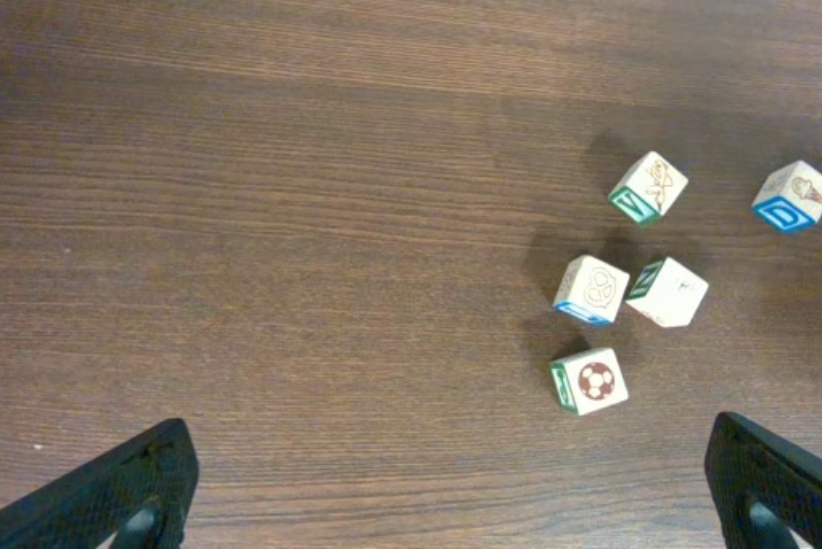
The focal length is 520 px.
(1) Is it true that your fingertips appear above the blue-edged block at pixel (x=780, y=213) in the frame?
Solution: no
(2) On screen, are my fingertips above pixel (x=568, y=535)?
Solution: yes
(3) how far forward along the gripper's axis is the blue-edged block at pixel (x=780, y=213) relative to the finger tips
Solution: 252 millimeters
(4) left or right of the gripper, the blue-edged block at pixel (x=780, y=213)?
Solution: right
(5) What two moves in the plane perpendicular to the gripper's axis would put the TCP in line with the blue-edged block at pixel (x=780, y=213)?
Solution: right 216 millimeters / down 51 millimeters
